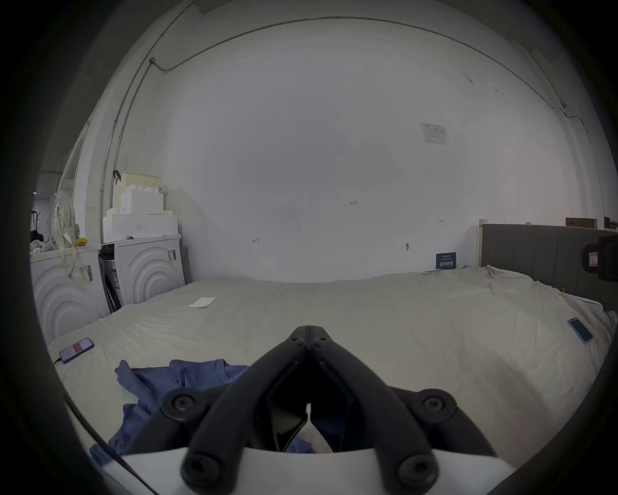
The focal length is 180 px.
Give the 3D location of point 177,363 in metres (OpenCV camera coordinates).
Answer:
(-0.294, 0.259, 0.282)

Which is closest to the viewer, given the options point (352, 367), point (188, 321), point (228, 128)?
point (352, 367)

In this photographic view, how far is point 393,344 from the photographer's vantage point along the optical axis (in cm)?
40.1

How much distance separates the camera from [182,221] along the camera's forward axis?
4.083 feet

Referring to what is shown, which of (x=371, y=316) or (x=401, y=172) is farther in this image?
(x=401, y=172)

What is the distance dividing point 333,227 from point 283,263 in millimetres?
389

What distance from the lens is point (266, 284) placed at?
1.037 m

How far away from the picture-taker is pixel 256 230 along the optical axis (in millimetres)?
1163

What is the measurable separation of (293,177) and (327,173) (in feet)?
0.699

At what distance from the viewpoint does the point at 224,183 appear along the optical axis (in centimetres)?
116.0

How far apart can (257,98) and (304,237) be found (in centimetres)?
114.8

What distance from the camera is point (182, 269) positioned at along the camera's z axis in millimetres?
1127

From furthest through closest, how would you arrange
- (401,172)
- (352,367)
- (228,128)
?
1. (228,128)
2. (401,172)
3. (352,367)

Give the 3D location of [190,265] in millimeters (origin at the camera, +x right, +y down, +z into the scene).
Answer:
(-965, 140, 1273)

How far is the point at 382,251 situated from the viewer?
107.0 centimetres

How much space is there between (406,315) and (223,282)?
1.029 meters

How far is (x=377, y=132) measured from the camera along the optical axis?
3.243 feet

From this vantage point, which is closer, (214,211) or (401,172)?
(401,172)

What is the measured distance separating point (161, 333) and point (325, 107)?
1501 millimetres

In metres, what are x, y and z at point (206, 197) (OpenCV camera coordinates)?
(-0.769, -0.378, 1.191)

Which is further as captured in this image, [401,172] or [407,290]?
[401,172]

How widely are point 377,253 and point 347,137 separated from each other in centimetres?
76.3

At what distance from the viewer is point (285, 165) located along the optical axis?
3.580 feet
